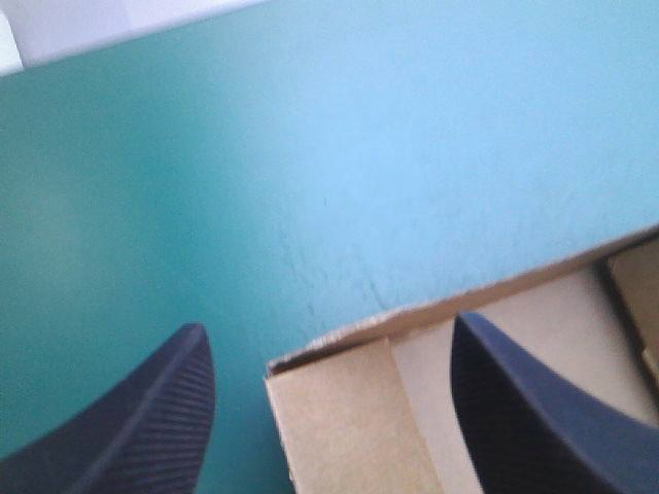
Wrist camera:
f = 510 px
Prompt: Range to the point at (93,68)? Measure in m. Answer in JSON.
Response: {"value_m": 0.420}

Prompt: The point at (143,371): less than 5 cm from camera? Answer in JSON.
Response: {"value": false}

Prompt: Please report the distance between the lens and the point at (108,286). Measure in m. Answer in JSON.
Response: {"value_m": 0.378}

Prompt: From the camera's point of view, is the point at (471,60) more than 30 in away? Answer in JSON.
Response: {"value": false}

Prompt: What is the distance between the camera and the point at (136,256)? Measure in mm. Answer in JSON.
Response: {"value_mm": 383}

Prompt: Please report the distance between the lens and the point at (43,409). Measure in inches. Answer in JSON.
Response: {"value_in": 14.1}

